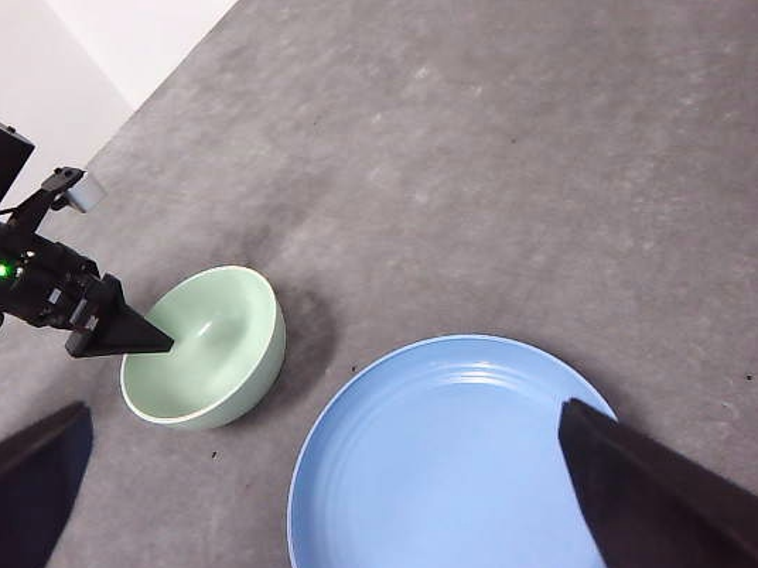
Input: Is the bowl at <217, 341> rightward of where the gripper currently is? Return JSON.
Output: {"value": false}
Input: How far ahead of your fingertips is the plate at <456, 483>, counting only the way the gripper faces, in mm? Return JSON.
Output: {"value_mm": 200}
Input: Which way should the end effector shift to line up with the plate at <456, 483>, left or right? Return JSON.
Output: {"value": "right"}
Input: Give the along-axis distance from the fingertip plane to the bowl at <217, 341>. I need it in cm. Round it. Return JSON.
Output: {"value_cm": 37}
